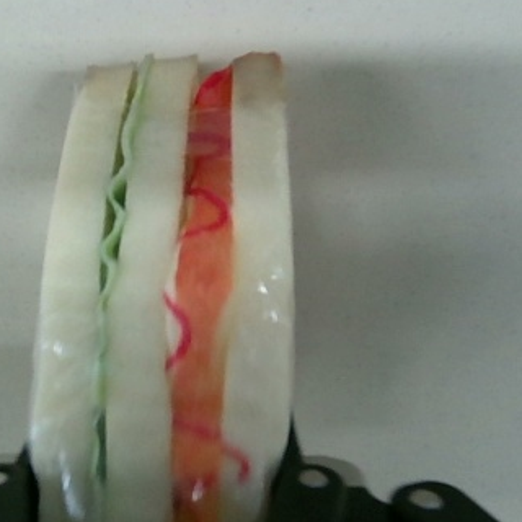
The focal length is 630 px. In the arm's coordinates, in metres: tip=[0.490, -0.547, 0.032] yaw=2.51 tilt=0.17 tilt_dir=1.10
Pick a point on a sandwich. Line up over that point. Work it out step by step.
Sandwich: at (170, 343)
Spot straight below the gripper: (177, 373)
Offset right in the picture ~ 0.003 m
Offset up in the picture ~ 0.045 m
Picture right, in the arm's axes = (cos(yaw), sin(yaw)) = (cos(2.51), sin(2.51)) = (-0.807, 0.590)
Picture up, in the arm's axes = (-sin(yaw), cos(yaw)) = (-0.590, -0.807)
Move = offset right * picture right + offset up * picture up = 0.003 * (-0.807, 0.590) + 0.045 * (-0.590, -0.807) = (-0.029, -0.035) m
Target = tip + move = (0.490, -0.547) + (-0.029, -0.035) = (0.461, -0.582) m
Distance to move = sqrt((-0.029)**2 + (-0.035)**2) = 0.045 m
Lined up to begin with (within 0.02 m)? 0.045 >= 0.02, so no
